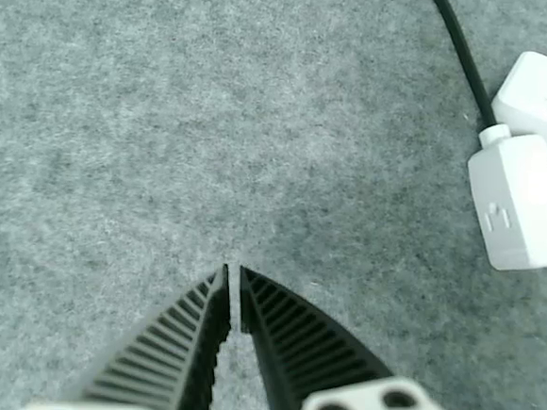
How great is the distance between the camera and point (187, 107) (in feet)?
0.590

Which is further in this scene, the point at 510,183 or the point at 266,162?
the point at 266,162

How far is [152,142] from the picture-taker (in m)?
0.178

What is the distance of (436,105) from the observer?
0.612 ft

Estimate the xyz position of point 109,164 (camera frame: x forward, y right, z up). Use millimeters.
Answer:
(176, -67, 17)

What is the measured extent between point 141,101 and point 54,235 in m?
0.065

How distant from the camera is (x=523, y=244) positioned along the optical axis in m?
0.153

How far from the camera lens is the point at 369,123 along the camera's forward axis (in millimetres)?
184

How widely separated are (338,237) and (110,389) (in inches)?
4.62

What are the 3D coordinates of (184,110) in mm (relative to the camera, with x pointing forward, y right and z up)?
(180, -38, 40)

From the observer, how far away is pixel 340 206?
180mm

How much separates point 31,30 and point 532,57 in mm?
206

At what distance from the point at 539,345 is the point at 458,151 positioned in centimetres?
8.7

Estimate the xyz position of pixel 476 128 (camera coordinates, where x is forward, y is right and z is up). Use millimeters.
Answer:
(186, 89, 33)

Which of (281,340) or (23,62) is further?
(23,62)

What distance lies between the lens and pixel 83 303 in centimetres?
17.0

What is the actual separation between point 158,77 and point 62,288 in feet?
0.311

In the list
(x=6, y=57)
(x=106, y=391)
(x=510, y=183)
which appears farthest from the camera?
(x=6, y=57)

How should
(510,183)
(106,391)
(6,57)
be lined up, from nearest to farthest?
(106,391), (510,183), (6,57)

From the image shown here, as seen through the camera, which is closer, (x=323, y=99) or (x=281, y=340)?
(x=281, y=340)

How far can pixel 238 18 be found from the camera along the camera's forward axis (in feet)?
0.609

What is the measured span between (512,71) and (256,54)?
105 mm

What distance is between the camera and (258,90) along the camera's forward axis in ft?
0.600
